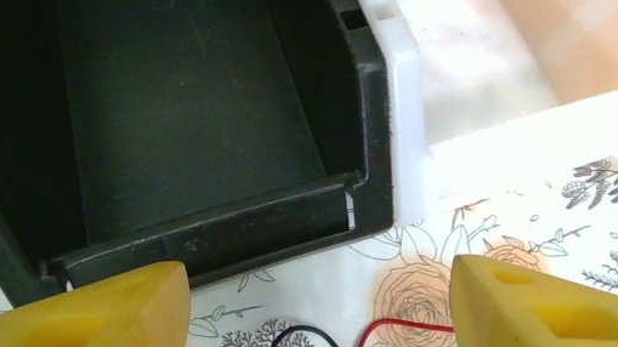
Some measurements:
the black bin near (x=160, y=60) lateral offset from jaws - Left by 7.0 cm.
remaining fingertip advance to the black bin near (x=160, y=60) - 13.6 cm.
